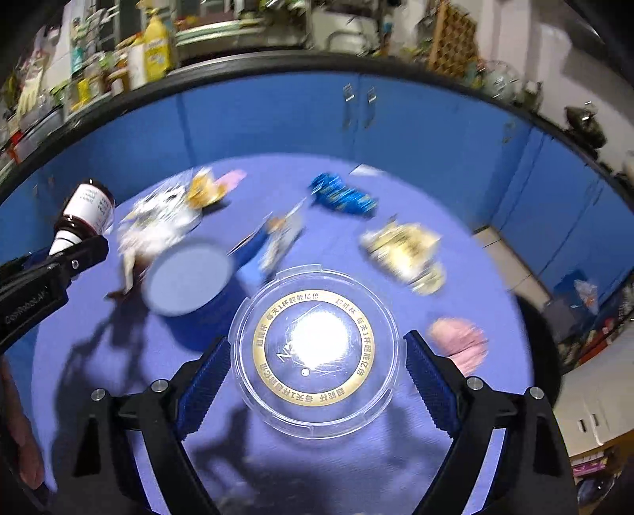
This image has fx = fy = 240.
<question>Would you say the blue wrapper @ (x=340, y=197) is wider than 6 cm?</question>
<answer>no</answer>
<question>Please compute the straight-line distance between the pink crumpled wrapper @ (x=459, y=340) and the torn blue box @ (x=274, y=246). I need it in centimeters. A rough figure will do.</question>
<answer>roughly 18 cm</answer>
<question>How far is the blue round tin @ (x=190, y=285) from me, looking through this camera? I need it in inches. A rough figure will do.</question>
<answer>roughly 6 in</answer>
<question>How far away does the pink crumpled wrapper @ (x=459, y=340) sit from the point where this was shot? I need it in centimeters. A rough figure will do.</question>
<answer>roughly 16 cm</answer>
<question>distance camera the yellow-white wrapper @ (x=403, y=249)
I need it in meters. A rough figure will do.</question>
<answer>roughly 0.23 m</answer>
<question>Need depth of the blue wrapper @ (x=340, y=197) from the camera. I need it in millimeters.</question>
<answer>roughly 271 mm</answer>
